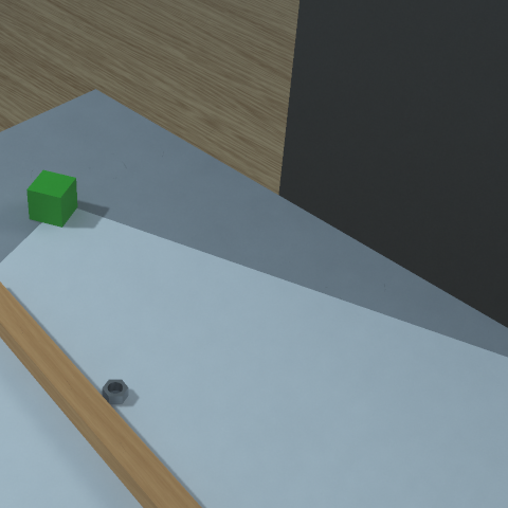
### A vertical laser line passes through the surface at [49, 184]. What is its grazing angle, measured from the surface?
90°.

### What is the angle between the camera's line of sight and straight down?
51°.

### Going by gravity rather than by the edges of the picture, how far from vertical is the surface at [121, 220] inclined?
87°.

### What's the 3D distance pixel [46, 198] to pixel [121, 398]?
6.8 inches.

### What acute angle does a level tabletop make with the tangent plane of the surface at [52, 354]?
0°.

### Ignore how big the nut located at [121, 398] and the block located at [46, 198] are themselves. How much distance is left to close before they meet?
6.0 inches.

